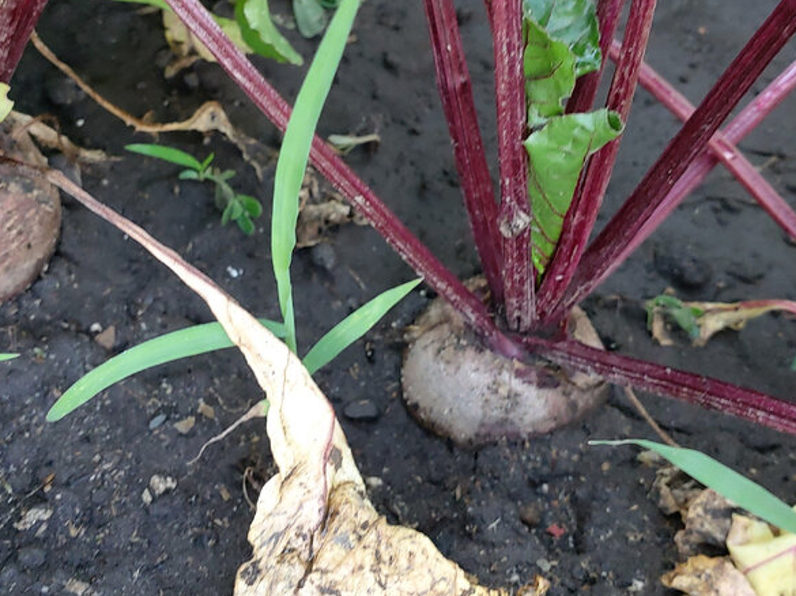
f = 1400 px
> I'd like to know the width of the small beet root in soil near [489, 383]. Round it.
5 centimetres.
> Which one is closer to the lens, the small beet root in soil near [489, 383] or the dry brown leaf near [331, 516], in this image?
The dry brown leaf.
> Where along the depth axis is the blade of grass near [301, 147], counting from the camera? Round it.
29 centimetres.
